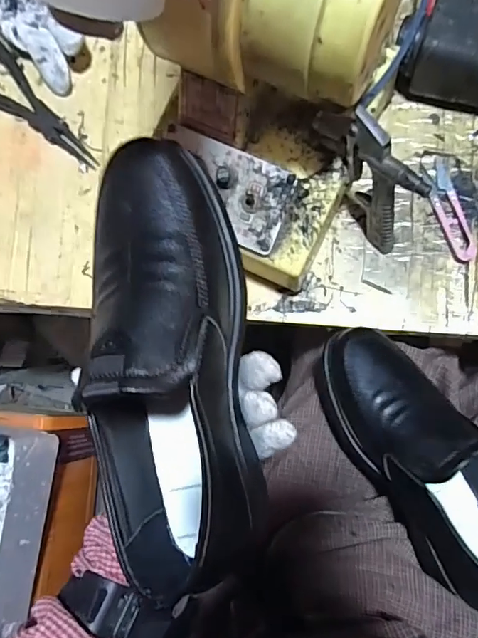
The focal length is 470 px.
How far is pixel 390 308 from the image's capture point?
0.436 metres

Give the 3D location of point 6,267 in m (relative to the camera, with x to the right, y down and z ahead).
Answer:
(-0.225, -0.043, 0.501)

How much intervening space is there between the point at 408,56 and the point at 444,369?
29.1 cm

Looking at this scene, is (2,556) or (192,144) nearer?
(192,144)

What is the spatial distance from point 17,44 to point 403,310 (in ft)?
1.482

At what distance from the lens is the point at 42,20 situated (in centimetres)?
51.9

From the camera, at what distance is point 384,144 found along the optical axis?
0.367 metres

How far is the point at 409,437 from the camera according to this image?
0.343 m

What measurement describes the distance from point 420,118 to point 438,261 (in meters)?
0.142

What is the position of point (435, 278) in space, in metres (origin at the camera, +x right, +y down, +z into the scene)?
(0.188, -0.034, 0.438)

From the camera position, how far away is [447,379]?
478mm

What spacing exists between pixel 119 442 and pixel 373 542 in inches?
9.76

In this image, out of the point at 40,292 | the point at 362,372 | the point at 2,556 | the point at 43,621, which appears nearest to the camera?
the point at 43,621

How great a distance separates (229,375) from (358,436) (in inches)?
5.96

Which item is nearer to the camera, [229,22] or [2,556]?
[229,22]

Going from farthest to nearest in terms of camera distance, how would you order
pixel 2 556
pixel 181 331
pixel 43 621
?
1. pixel 2 556
2. pixel 43 621
3. pixel 181 331

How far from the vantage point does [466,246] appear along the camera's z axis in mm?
438

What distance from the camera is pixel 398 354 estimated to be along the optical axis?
0.407m

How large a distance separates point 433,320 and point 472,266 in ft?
0.206

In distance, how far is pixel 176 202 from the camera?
28.3 cm

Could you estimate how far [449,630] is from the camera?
0.312 m

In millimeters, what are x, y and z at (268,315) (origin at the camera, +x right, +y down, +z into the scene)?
(31, 1, 451)
